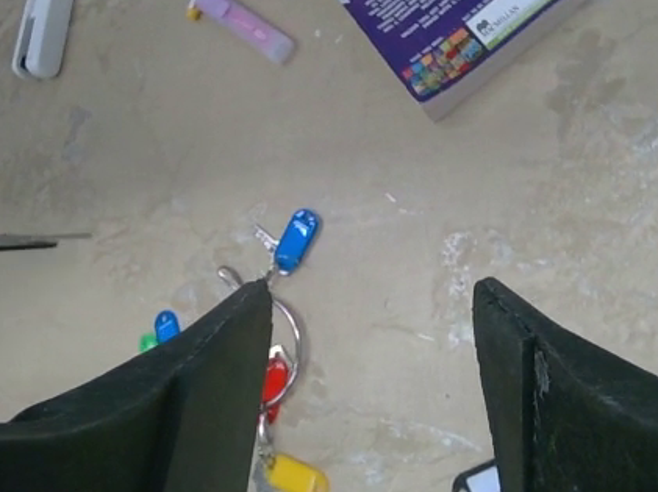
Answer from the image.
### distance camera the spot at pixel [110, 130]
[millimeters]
approximately 585 mm

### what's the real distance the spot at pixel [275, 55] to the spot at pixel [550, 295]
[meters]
approximately 0.285 m

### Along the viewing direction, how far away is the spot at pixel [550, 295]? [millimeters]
approximately 365 mm

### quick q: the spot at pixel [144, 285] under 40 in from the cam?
yes

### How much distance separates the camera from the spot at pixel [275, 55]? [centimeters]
approximately 49.2 cm

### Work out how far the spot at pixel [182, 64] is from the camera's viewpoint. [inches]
approximately 21.9 in

